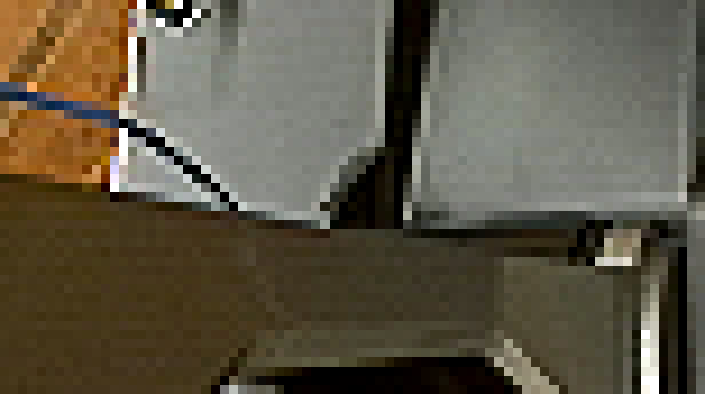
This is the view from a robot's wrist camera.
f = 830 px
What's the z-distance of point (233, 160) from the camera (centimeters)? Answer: Roughly 56.5 cm from the viewpoint.
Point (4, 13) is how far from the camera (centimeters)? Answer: Point (4, 13) sits about 120.2 cm away.
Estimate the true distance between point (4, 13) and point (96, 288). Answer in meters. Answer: Estimated: 1.169 m.
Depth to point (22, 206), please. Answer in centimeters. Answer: The camera is 14.3 cm from point (22, 206).
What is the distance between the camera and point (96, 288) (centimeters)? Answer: Maybe 13.9 cm.
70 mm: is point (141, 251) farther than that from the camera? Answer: yes
